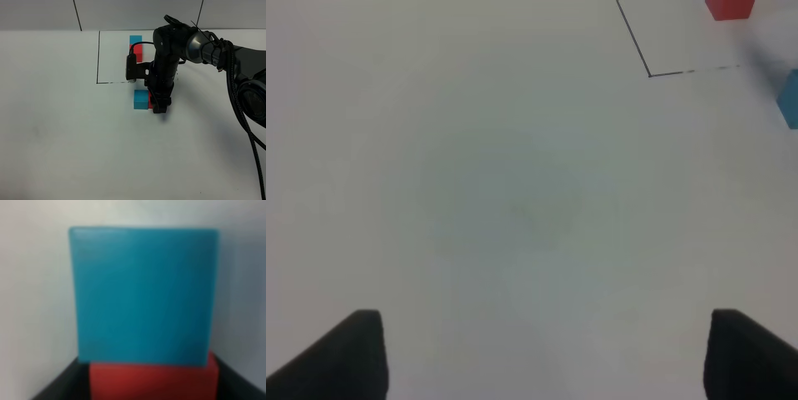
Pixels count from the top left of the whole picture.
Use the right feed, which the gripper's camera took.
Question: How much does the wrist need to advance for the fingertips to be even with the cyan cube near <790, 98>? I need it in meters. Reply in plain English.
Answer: The approach-axis offset between the TCP and the cyan cube near <790, 98> is 0.349 meters.

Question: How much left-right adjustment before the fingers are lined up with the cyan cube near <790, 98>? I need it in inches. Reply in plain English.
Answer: The lateral move that lines the hand up with the cyan cube near <790, 98> is 10.6 inches right.

